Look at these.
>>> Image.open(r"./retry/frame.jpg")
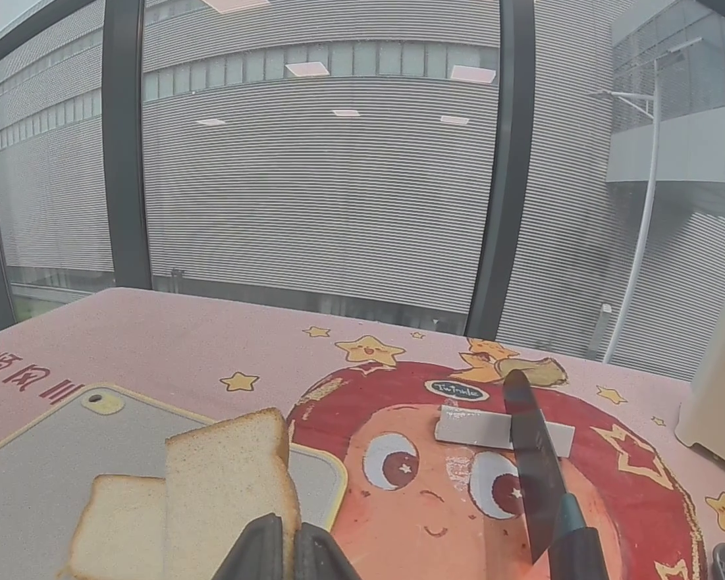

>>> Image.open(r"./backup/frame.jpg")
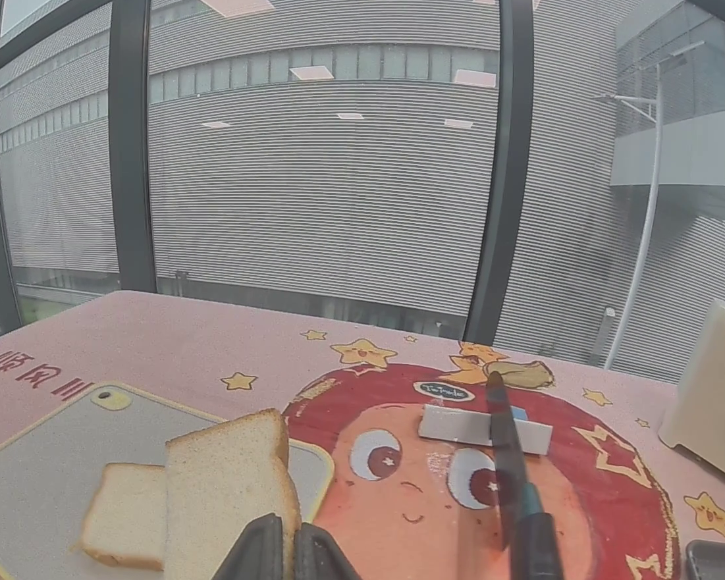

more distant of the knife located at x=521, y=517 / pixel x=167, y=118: pixel x=167, y=118
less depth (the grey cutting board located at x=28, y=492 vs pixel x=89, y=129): grey cutting board located at x=28, y=492
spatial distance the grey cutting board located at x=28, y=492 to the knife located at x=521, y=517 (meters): 0.308
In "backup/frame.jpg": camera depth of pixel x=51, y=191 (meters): 1.438
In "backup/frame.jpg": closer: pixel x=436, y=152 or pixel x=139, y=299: pixel x=139, y=299
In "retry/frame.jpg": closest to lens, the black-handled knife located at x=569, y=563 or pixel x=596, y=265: black-handled knife located at x=569, y=563
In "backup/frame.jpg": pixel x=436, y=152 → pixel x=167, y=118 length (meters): 1.115
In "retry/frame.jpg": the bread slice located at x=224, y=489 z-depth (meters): 0.091
